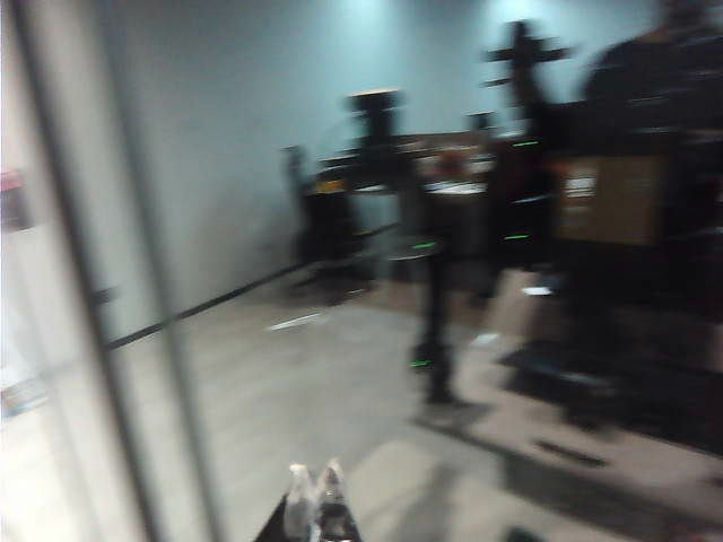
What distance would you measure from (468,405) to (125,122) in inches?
36.05

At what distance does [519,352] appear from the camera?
1.342 m

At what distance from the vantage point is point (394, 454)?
43.43 inches

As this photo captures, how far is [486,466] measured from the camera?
3.412ft

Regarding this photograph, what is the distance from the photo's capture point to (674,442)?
40.27 inches

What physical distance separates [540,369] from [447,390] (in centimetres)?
23.4

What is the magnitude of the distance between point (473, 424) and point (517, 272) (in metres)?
0.592

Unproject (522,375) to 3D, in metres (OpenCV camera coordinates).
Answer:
(0.387, 0.266, 1.289)

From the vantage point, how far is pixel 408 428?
1.179 m

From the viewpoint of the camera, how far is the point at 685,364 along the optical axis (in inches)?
47.53

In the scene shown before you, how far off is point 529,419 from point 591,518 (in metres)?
0.258

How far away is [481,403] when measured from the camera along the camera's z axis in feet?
3.945

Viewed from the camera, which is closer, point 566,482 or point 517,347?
point 566,482

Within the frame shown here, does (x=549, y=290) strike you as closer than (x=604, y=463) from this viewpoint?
No

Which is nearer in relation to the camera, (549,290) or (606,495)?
(606,495)

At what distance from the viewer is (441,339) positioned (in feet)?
3.837

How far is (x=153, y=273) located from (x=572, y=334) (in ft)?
3.592

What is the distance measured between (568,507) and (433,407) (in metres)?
0.367

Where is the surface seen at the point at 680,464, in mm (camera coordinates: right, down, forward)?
(584, 365, 963)

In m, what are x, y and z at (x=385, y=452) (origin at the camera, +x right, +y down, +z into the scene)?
(0.038, 0.396, 1.115)

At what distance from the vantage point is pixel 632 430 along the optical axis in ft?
3.498
